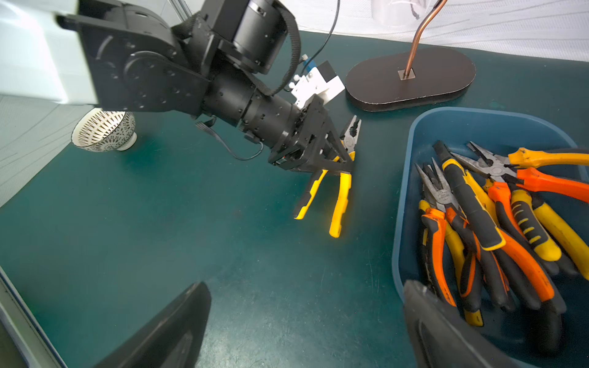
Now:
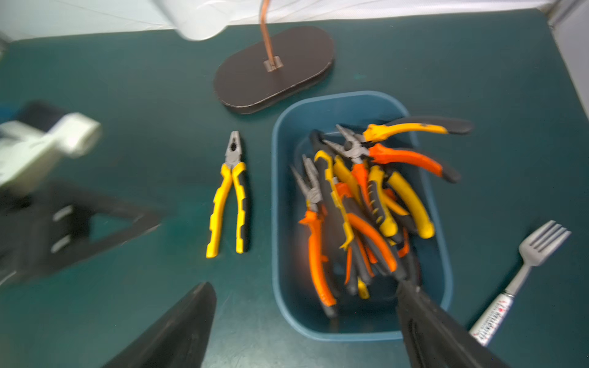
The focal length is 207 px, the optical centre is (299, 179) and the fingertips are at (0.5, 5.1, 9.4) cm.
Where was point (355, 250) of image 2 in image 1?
[488, 264]
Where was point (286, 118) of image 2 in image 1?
[425, 119]
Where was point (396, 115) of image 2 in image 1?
[557, 145]
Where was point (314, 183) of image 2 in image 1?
[445, 186]
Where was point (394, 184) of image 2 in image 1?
[542, 216]
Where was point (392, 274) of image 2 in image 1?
[543, 306]
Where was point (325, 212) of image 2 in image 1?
[450, 217]
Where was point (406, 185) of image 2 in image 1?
[560, 220]
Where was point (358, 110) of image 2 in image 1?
[502, 133]
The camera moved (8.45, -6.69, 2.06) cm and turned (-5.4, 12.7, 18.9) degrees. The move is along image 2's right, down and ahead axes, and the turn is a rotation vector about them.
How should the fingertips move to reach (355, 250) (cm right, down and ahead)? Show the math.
Same point in image 1: (488, 264)
Lens distortion: small
With the camera's turn undone = (488, 264) rotated by (5.4, -12.7, -18.9) degrees = (426, 184)
Shift in x = 426 - 355 = 71 px
Pixels from centre = 426 - 299 = 127 px
Depth = (focal length · move right - pixels from centre · move ahead) / shift = (207 · 8.45 - 127 · 2.06) / 71 = (1749.15 - 261.62) / 71 = 1487.53 / 71 = 21.0 cm
Right of the camera ≈ 5.6 cm
Down from the camera ≈ 6.7 cm
Offset = (right, down, depth) - fingertips = (5.6, 6.7, 21.0) - (0.5, 5.1, 9.4) = (5.1, 1.6, 11.6) cm
Is that point where the fingertips would close? no
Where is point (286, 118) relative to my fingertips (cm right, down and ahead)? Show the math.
Same point in image 1: (425, 119)
Lens distortion: small
With the camera's turn undone = (425, 119) rotated by (5.4, -12.7, -18.9) degrees = (346, 75)
Shift in x = 346 - 286 = 60 px
Pixels from centre = 346 - 299 = 47 px
Depth = (focal length · move right - pixels from centre · move ahead) / shift = (207 · 8.45 - 47 · 2.06) / 60 = (1749.15 - 96.82) / 60 = 1652.33 / 60 = 27.5 cm
Right of the camera ≈ -1.8 cm
Down from the camera ≈ -7.6 cm
Offset = (right, down, depth) - fingertips = (-1.8, -7.6, 27.5) - (0.5, 5.1, 9.4) = (-2.3, -12.7, 18.1) cm
Is that point where the fingertips would close? no
